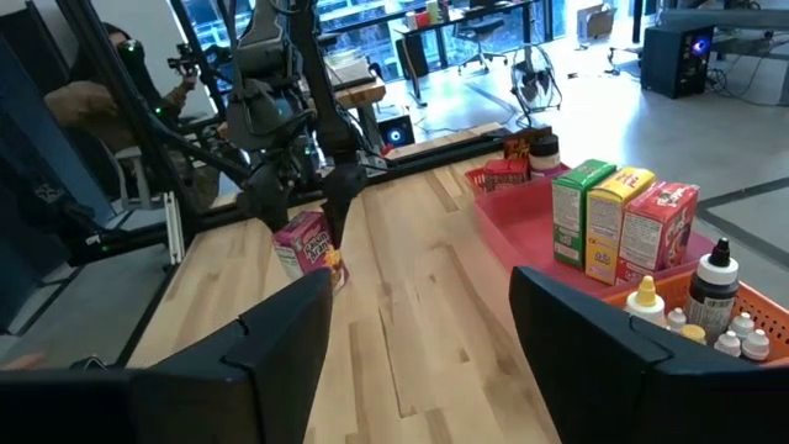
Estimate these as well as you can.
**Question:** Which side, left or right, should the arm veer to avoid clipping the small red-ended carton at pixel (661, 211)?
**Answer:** left

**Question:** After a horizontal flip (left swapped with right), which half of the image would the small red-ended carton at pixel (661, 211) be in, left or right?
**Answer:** left

